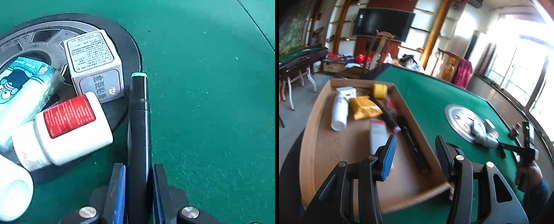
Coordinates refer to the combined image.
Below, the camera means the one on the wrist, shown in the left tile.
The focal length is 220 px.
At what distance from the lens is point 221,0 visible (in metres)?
0.284

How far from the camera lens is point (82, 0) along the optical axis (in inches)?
11.64

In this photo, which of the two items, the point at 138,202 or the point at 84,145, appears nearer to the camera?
the point at 138,202

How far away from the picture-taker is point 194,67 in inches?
7.60

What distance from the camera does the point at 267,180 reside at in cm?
12.6

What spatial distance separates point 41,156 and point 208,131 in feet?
0.369

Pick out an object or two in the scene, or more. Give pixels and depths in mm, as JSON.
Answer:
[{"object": "green felt table", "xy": [212, 41], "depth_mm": 217}, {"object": "tabletop", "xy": [212, 20], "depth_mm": 245}, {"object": "small box", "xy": [94, 63], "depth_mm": 149}, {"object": "black marker", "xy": [138, 156], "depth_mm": 123}, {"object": "tissue pack", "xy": [15, 95], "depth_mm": 154}]

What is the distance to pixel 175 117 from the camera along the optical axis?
16.1cm

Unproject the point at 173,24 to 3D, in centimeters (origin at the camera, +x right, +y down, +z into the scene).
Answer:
(4.2, -10.0, 23.8)

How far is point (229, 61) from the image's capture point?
7.76 inches

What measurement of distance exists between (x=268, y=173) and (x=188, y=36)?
158 millimetres

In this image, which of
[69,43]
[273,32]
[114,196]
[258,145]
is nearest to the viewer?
[114,196]

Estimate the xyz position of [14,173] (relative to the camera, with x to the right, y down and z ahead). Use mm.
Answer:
(-67, 33, 103)

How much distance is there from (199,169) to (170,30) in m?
0.157

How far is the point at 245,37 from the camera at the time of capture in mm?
223

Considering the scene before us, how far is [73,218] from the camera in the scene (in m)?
0.074

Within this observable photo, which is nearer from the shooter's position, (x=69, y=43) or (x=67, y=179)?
(x=67, y=179)

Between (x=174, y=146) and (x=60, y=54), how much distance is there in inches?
5.76
